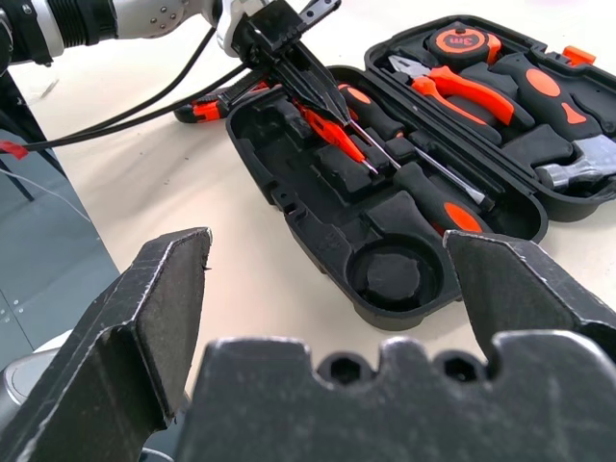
Of the spot at 356,286 and the screwdriver at 340,141, the one farther from the camera is the screwdriver at 340,141.
The camera sees the spot at 386,295 at a depth of 22.6 cm.
The spot at 87,17 is at a depth of 26.6 cm.
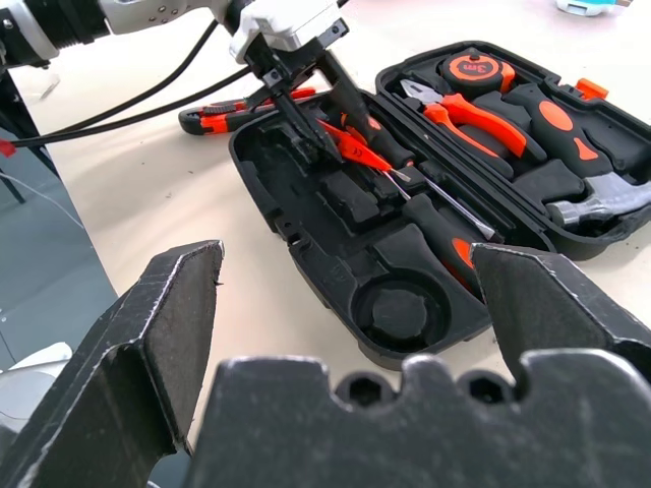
Of the spot at 537,243 and the spot at 187,382, the one farther from the camera is the spot at 537,243.
The camera sees the black-and-orange screwdriver at 448,239 at a depth of 25.8 cm.
The spot at 190,295 is at a depth of 7.7 cm.
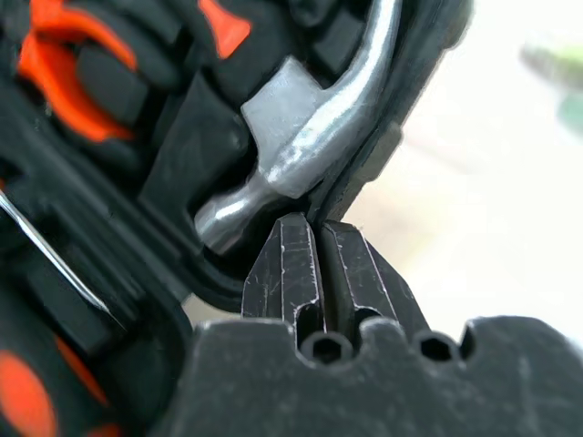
Of the spot at 292,282 and the spot at 194,142, the one farther from the camera is the spot at 194,142.
The camera sees the hammer at 301,147 at a depth of 8.2 cm.
The spot at 325,95 is at a depth of 8.0 cm.
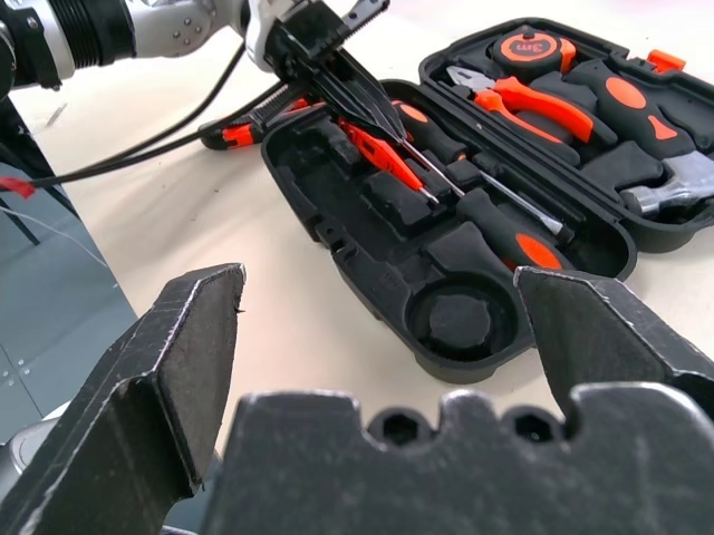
Of the spot at 435,38 and the spot at 396,143, the one farther from the camera is the spot at 435,38.
The camera sees the slim orange screwdriver at 384,155 at a depth of 30.5 cm.
The spot at 494,253 is at a depth of 24.9 cm.
